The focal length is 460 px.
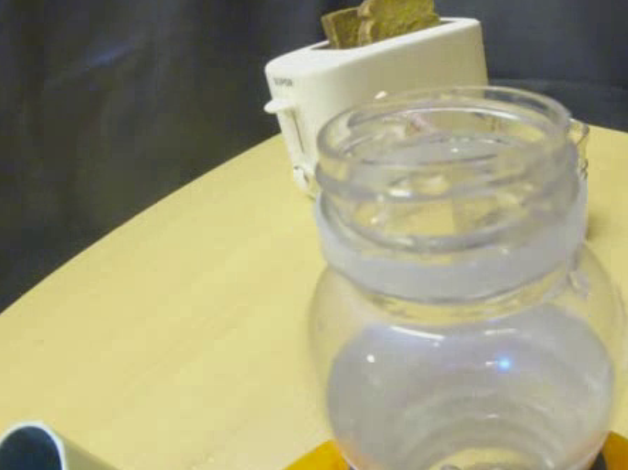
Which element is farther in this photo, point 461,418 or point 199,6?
point 199,6

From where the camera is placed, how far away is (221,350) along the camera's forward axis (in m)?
0.36

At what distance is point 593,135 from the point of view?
0.47 metres

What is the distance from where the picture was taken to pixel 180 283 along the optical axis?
468mm

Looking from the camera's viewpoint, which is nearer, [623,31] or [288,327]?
[288,327]

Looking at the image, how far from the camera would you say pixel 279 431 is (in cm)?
26.9

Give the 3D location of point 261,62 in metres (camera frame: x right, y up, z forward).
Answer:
(-0.116, 0.345, 0.784)

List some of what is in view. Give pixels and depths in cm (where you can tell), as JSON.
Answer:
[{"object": "pale wooden table", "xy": [192, 324], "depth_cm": 40.1}, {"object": "bottle", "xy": [462, 324]}, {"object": "toaster", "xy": [376, 82], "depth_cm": 39.3}]

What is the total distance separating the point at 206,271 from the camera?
1.543ft

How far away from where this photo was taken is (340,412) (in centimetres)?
8.6

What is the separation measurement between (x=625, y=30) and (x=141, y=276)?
742 millimetres

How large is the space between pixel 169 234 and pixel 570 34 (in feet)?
2.20

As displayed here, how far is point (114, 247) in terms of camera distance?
0.62 m

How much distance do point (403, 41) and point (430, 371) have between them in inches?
15.60

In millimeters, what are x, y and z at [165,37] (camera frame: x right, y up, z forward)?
(-272, 353, 667)

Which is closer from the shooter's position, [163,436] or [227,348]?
[163,436]

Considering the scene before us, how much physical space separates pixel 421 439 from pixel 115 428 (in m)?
0.34

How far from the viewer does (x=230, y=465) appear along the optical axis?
0.26 meters
